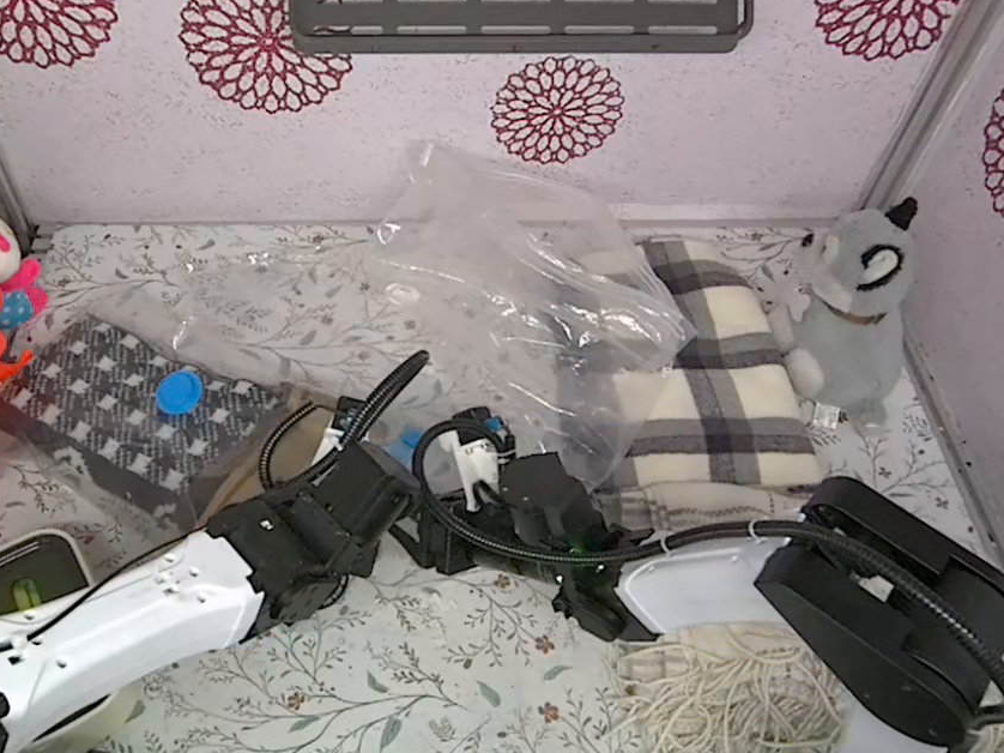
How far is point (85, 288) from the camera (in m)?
1.170
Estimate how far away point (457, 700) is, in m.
0.843
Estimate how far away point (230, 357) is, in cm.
108.9
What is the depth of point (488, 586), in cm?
91.4
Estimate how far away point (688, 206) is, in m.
1.272
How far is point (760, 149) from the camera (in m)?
1.188
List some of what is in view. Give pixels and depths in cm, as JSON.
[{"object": "grey plush husky toy", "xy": [829, 342], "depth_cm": 98.7}]
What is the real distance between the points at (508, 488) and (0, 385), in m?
0.606
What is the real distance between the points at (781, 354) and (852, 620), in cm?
61.3
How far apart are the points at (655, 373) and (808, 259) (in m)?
0.207
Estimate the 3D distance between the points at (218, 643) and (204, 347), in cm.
58.0
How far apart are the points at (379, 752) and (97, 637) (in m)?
0.419
